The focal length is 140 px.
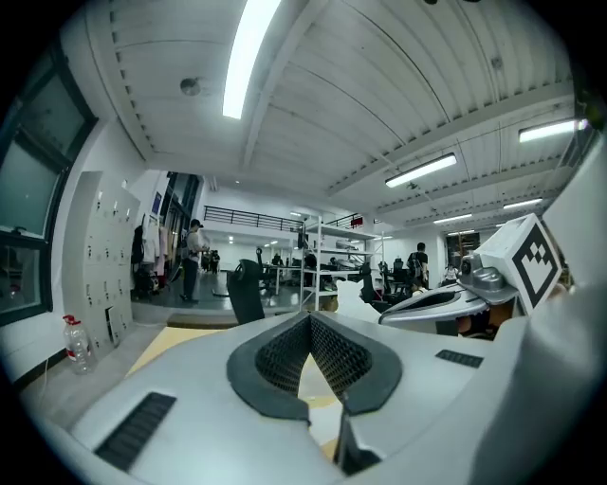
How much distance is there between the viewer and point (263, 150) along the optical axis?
196.0cm

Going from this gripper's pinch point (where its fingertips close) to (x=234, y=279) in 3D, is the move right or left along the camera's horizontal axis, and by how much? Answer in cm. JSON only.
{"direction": "left", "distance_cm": 51.4}

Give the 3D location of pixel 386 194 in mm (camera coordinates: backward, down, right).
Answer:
(-3134, -1152, 1918)

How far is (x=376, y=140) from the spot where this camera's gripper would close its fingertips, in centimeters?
231.2

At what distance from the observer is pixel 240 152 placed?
1.95 metres

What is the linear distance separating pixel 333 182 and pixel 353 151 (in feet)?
3.11

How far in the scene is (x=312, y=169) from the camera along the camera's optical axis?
244.4 cm

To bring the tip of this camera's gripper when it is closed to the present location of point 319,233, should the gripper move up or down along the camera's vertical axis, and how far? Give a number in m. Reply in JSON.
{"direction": "up", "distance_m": 0.198}

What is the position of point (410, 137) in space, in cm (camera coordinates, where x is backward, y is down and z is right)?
(-143.9, -141.5, 139.2)

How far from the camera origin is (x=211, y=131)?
1467 millimetres

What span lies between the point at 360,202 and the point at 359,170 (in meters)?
1.43

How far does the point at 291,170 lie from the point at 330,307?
2.64 meters

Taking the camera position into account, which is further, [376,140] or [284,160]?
[284,160]

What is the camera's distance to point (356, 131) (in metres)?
1.53

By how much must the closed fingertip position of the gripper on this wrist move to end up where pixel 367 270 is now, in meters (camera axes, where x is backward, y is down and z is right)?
(-2.178, 0.424, 1.006)

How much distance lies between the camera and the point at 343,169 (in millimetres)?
2380

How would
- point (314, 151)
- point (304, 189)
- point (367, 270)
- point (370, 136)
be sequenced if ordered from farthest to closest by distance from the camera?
point (304, 189) → point (367, 270) → point (314, 151) → point (370, 136)

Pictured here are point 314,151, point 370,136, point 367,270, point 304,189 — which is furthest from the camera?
point 304,189

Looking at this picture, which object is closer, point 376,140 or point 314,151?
point 376,140

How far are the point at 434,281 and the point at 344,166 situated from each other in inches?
216.38

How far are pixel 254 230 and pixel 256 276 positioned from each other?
13.408ft

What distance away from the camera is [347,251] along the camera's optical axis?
2.65 m

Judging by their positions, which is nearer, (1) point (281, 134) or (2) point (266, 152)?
(1) point (281, 134)

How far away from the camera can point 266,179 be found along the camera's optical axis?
2.52m

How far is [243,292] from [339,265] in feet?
7.12

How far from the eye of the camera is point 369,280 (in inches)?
88.93

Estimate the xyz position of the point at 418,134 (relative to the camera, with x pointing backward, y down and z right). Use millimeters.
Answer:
(-1349, -1425, 1478)
